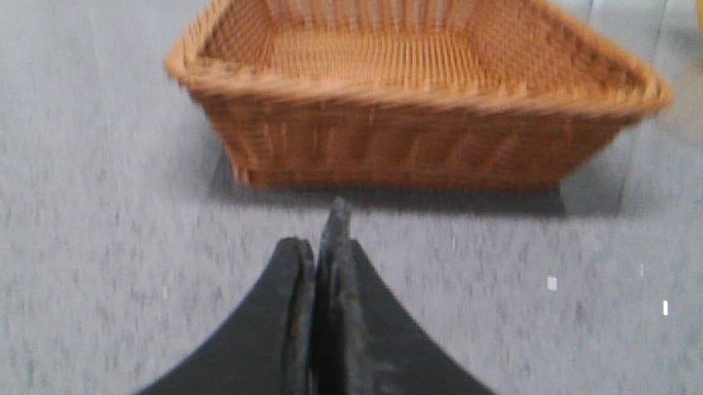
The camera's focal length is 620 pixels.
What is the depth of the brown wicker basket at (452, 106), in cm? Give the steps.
True size ≈ 23.5 cm
Opposite edges: (169, 73), (661, 79)
Apparent size = √((661 − 169)² + (79 − 73)²) = 492 px
Depth = focal length × true size ÷ apparent size = 620 × 23.5 ÷ 492 = 29.6 cm
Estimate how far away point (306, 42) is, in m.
0.549
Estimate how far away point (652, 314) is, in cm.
25.0
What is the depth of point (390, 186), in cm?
33.2
